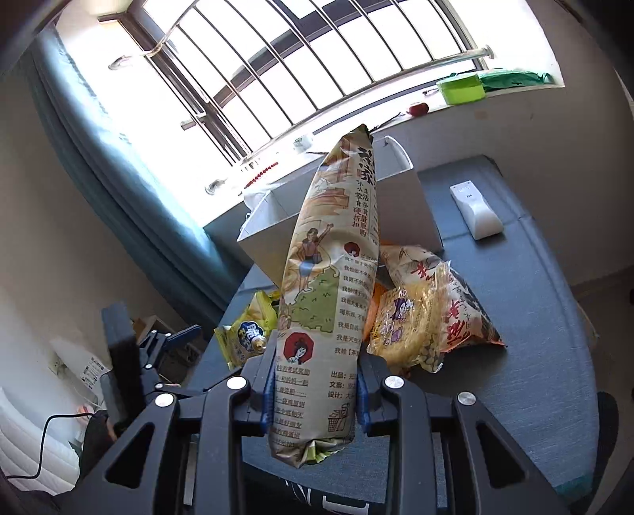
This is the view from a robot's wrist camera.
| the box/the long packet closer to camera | The long packet. |
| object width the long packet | 36 millimeters. |
